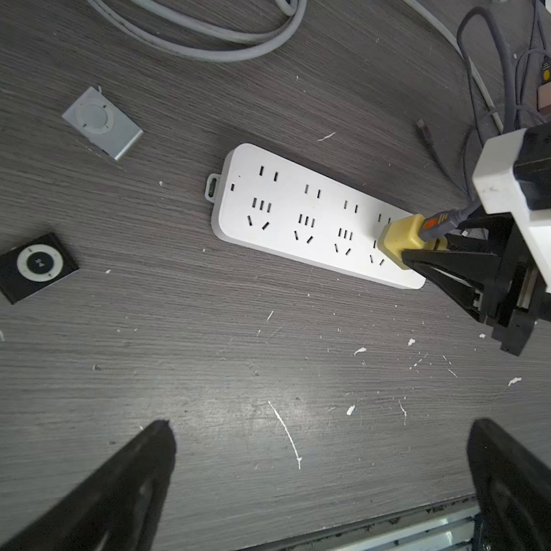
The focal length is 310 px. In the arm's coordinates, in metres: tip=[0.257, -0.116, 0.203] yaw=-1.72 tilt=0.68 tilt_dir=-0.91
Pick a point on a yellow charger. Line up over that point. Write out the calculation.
Yellow charger: at (398, 236)
Spot straight below the gripper: (207, 331)
Offset right in the image ≈ 0.142 m
Offset up in the image ≈ 0.075 m
Image right, in the arm's axes = (cos(yaw), sin(yaw)) = (cos(-1.72), sin(-1.72)) = (-0.149, -0.989)
Image up, in the arm's axes = (-sin(yaw), cos(yaw)) = (0.989, -0.149)
Move = offset right × image right + offset up × image up = 0.142 × (-0.149, -0.989) + 0.075 × (0.989, -0.149) = (0.053, -0.152) m
Target = tip + move = (0.257, -0.116) + (0.053, -0.152) = (0.310, -0.268) m
Distance to move = √(0.053² + (-0.152)²) = 0.161 m
Lined up before moving (within 0.02 m)? 0.161 ≥ 0.02, so no
